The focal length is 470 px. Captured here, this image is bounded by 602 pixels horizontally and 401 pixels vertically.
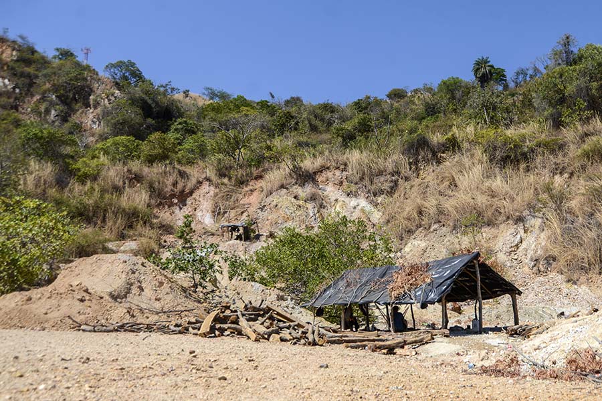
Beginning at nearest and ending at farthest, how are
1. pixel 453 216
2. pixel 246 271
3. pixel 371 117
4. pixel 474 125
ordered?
pixel 246 271 < pixel 453 216 < pixel 474 125 < pixel 371 117

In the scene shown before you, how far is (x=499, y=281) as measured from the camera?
36.3 feet

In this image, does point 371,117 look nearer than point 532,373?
No

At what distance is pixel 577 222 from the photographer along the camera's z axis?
47.4 ft

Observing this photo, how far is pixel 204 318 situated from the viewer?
9891mm

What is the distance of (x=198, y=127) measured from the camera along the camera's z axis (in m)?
37.0

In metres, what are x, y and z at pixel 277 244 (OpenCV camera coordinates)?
(-0.74, 1.37, 14.63)

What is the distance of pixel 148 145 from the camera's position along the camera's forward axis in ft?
82.6

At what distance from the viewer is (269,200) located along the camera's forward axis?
72.2ft

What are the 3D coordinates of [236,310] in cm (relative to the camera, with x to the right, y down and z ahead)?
(-143, 244, 1039)

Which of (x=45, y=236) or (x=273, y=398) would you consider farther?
(x=45, y=236)

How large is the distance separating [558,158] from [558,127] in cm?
235

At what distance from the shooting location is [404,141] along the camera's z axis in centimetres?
2166

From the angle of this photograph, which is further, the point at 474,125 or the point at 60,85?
the point at 60,85

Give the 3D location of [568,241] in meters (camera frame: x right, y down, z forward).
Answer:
(8.15, 1.25, 14.28)

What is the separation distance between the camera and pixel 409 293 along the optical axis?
31.3ft

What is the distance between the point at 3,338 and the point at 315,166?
55.9 ft

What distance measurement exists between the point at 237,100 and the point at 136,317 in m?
36.1

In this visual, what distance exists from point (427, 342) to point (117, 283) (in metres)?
6.85

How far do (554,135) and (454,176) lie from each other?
171 inches

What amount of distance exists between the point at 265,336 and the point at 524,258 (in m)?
10.0

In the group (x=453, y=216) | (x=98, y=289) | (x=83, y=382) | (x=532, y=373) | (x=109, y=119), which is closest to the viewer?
(x=83, y=382)

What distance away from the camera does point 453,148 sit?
20547 mm
